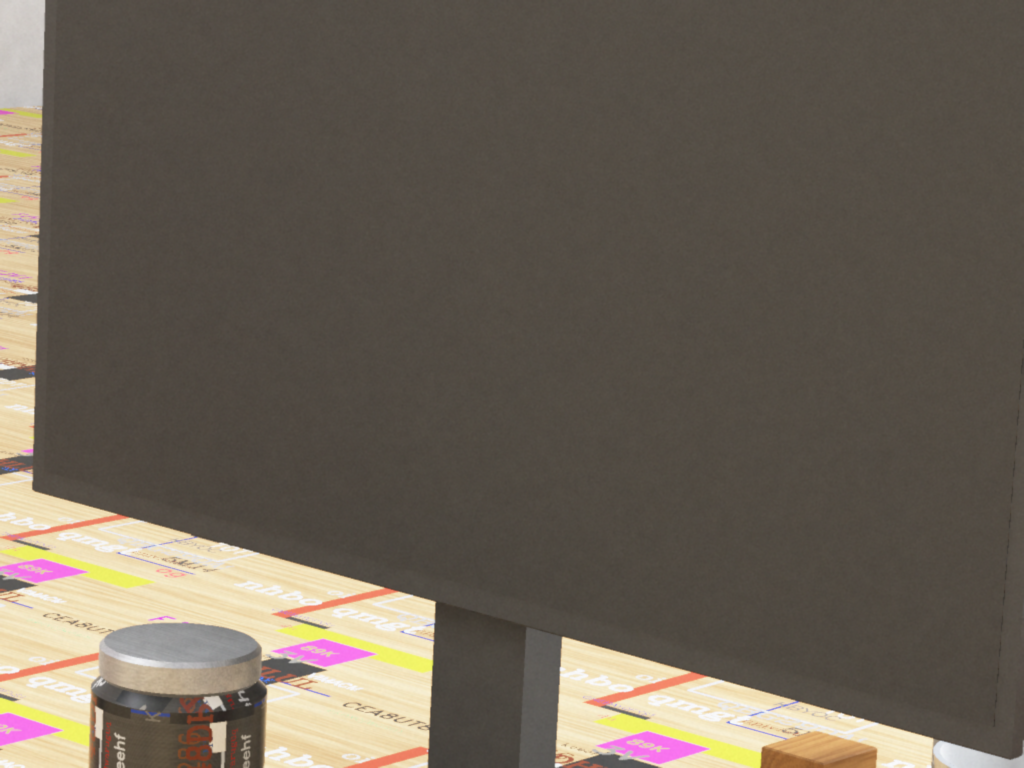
the jar at x=178, y=699 camera depth: 1.55m
the point at x=288, y=6 camera depth: 1.70m
the point at x=288, y=6 to the point at x=529, y=669 straight line: 0.32m
true distance the point at x=970, y=666 to the jar at x=178, y=699: 0.32m
the point at x=750, y=582 depth value: 1.56m
the point at x=214, y=56 distance to camera: 1.74m
the point at x=970, y=666 depth estimate: 1.49m
